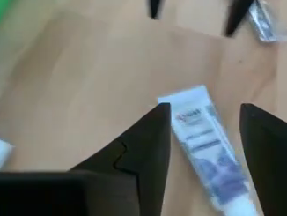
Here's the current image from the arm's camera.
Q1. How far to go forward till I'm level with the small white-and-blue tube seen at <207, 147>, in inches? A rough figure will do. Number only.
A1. 2

